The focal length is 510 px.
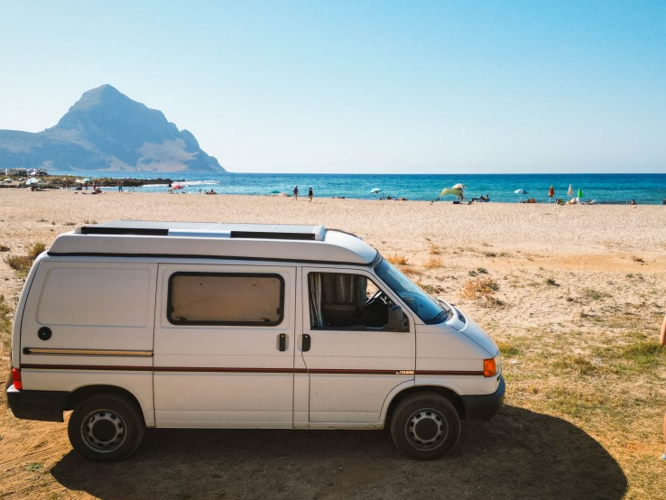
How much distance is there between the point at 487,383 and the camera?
5532 mm

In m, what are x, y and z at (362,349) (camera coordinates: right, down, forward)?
(0.32, 1.06, 5.48)

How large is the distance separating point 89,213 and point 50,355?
121ft

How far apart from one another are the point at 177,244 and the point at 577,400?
586cm

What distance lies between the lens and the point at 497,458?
19.0ft

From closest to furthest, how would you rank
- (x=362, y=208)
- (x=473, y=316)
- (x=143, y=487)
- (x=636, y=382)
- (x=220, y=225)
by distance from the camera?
(x=143, y=487) < (x=220, y=225) < (x=636, y=382) < (x=473, y=316) < (x=362, y=208)

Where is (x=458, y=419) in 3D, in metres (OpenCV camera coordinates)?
(1.40, 1.88, 5.66)

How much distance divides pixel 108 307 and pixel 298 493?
2.73m

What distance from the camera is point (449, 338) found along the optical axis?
17.9 ft

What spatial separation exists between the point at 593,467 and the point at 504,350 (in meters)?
3.79

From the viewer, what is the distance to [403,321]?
544 centimetres

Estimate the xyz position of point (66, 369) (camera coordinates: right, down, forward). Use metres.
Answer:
(-2.77, 1.25, 5.65)

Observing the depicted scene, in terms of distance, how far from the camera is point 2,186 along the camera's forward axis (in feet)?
235

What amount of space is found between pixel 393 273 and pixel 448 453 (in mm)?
2173

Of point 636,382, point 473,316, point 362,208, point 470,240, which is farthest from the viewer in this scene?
point 362,208

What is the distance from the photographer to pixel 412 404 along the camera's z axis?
18.4 ft

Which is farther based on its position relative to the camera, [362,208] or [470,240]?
[362,208]

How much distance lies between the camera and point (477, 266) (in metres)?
17.2

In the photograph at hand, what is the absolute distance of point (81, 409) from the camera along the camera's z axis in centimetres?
577

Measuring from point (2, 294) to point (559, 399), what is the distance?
12976 mm

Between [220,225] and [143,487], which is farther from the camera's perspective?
[220,225]

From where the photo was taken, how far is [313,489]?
17.4 feet

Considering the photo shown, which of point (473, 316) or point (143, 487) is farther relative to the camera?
point (473, 316)
